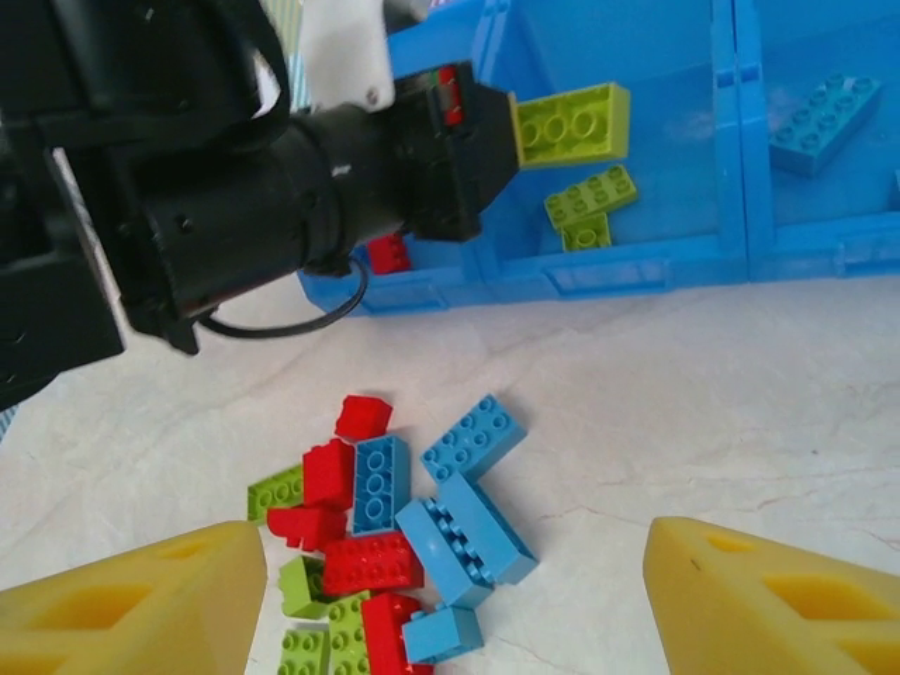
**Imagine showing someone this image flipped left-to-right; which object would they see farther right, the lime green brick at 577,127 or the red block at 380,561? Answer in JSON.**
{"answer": "the red block"}

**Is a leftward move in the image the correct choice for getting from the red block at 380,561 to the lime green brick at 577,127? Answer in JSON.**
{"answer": "no"}

